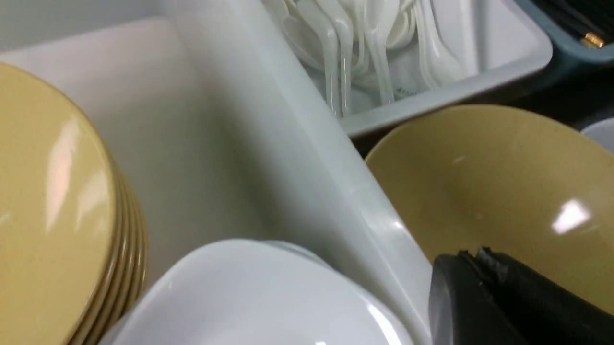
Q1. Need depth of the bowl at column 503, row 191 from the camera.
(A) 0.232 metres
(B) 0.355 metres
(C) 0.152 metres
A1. (B) 0.355 metres

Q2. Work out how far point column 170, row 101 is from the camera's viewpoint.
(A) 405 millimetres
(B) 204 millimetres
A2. (A) 405 millimetres

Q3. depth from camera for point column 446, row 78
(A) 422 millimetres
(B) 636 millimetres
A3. (A) 422 millimetres

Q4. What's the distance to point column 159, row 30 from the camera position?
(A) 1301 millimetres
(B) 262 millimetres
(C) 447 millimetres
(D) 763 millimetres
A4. (C) 447 millimetres

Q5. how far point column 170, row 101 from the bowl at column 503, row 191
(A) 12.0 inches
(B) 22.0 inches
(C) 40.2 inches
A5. (A) 12.0 inches

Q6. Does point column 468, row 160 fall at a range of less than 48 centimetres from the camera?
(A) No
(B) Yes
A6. (B) Yes

